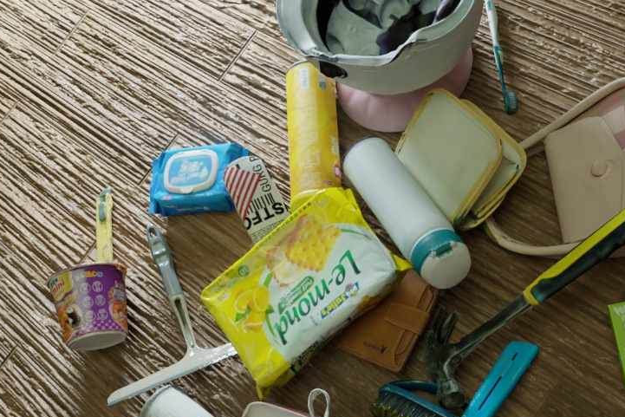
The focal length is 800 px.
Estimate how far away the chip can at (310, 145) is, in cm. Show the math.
Edges: (302, 61), (307, 200)
Physical size parallel to the image plane: about 18.7 cm
Size in pixels = sqrt((307 - 302)^2 + (200 - 61)^2) = 139 px
Depth = focal length * physical size / size in pixels = 800 * 18.7 / 139 = 107.6 cm
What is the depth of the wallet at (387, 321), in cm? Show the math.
Edges: (414, 271), (366, 361)
Physical size parallel to the image plane: about 12.3 cm
Size in pixels = sqrt((414 - 366)^2 + (361 - 271)^2) = 102 px
Depth = focal length * physical size / size in pixels = 800 * 12.3 / 102 = 96.5 cm
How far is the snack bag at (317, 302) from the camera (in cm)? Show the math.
Edges: (232, 344), (369, 226)
Physical size parallel to the image plane: about 22.3 cm
Size in pixels = sqrt((369 - 232)^2 + (344 - 226)^2) = 181 px
Depth = focal length * physical size / size in pixels = 800 * 22.3 / 181 = 98.6 cm
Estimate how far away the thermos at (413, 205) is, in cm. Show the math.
Edges: (355, 142), (459, 282)
Physical size parallel to the image plane: about 20.7 cm
Size in pixels = sqrt((459 - 355)^2 + (282 - 142)^2) = 174 px
Depth = focal length * physical size / size in pixels = 800 * 20.7 / 174 = 95.2 cm
